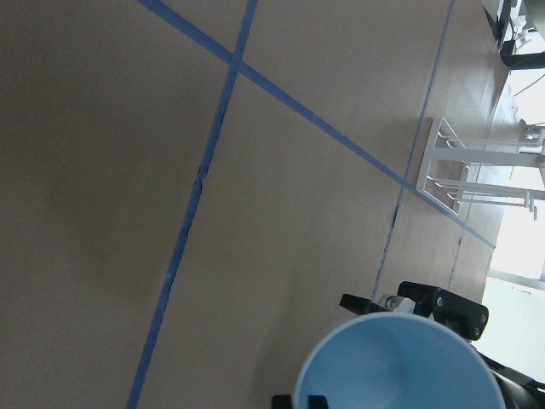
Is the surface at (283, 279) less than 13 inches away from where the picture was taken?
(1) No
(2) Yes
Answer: (1) No
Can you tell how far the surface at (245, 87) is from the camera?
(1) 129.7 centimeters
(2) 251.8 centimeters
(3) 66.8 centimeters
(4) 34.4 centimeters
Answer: (4) 34.4 centimeters
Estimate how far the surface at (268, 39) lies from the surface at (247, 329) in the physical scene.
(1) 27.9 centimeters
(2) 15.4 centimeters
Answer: (1) 27.9 centimeters
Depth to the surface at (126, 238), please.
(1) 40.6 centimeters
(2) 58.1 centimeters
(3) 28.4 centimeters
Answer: (3) 28.4 centimeters
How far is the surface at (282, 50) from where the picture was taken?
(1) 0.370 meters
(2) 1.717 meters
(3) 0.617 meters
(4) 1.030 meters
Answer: (1) 0.370 meters
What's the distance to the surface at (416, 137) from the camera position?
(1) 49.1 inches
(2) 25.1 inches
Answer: (2) 25.1 inches
